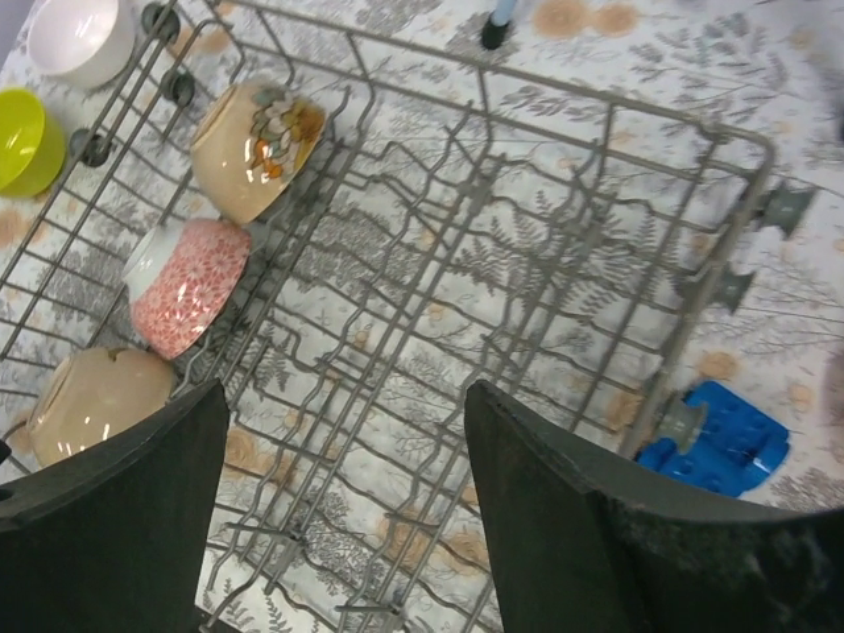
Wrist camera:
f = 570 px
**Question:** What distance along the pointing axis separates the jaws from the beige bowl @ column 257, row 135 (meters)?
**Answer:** 0.265 meters

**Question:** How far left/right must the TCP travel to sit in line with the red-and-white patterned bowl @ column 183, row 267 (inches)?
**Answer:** left: 4.3 inches

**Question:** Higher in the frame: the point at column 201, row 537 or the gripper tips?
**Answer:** the gripper tips

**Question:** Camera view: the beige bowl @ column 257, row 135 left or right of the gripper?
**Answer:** left

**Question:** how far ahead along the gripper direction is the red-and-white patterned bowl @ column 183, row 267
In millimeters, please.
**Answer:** 194 millimeters

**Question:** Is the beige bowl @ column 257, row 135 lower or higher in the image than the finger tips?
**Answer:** higher

